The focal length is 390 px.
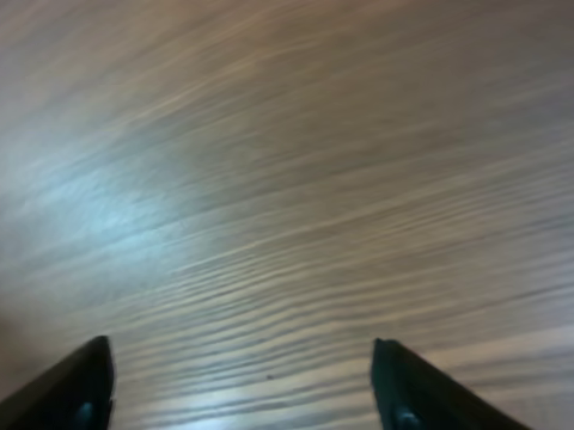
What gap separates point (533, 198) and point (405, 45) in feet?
0.41

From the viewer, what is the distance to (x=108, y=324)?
328 millimetres

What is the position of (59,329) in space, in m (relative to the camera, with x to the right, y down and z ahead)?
(-0.211, 0.106, 0.340)

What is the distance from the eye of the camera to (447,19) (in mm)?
254

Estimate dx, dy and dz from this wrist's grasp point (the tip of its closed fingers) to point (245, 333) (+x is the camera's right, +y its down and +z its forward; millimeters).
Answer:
(-24, 58, 207)

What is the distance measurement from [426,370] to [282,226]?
8.44 inches

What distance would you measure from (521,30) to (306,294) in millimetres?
217

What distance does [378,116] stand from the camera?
10.52 inches

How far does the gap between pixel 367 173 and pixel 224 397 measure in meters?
0.21

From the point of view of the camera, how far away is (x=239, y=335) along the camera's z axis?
0.993 ft

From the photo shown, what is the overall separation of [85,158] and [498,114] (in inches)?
12.22

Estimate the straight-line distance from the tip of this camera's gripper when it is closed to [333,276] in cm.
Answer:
19.4

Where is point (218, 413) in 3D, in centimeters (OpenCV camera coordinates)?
(-5.7, 16.3, 31.3)

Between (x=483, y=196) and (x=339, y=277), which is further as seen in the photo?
(x=339, y=277)

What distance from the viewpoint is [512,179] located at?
255mm

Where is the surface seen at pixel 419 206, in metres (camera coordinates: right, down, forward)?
(0.087, -0.006, 0.268)

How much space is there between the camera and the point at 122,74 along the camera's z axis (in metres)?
0.30

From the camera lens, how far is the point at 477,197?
0.853 ft

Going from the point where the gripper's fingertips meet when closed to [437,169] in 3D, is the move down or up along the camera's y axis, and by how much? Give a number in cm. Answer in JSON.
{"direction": "up", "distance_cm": 6.5}

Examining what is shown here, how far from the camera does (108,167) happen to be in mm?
313

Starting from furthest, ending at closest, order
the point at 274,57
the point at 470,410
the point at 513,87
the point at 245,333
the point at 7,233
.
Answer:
the point at 7,233
the point at 245,333
the point at 274,57
the point at 513,87
the point at 470,410

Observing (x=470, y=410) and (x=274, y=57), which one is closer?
(x=470, y=410)

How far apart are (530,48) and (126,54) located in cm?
28.3

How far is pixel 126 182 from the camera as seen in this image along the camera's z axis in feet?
1.02

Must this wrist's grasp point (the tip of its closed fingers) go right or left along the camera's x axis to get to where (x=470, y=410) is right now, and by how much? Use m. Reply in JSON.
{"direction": "right", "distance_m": 0.038}

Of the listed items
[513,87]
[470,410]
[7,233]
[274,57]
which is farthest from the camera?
[7,233]
